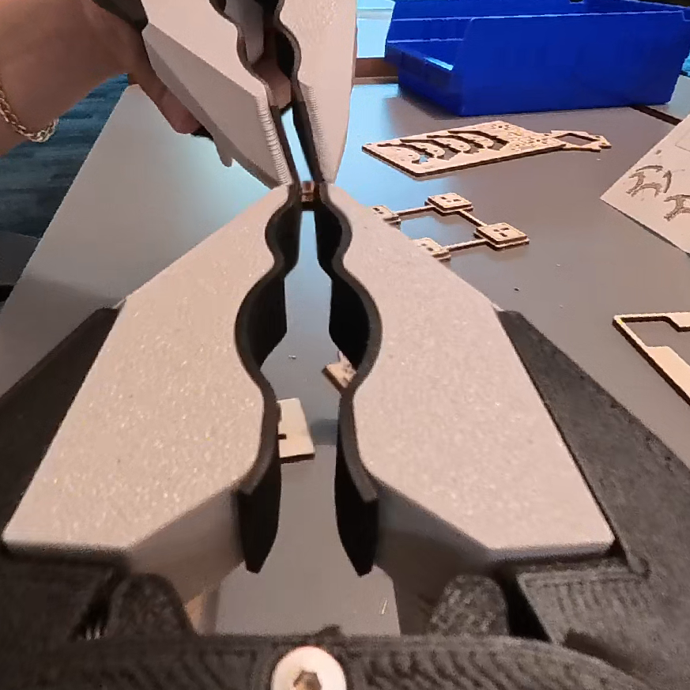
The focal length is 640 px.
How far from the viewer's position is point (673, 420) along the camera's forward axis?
0.275m

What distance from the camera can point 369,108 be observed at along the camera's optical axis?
0.689 meters

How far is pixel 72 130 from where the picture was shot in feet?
10.345

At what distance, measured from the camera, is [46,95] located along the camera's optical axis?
295 millimetres

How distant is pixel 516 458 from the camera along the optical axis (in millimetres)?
77

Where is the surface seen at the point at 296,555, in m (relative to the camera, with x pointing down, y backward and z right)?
(0.063, -0.214, -0.016)

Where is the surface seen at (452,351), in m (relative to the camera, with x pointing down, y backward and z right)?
(0.000, -0.090, 0.014)

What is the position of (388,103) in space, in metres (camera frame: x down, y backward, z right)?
(-0.287, -0.712, 0.049)

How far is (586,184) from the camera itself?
49.9 centimetres

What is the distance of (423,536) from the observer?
0.072 meters

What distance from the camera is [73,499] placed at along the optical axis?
0.070m

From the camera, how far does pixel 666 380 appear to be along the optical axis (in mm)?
296
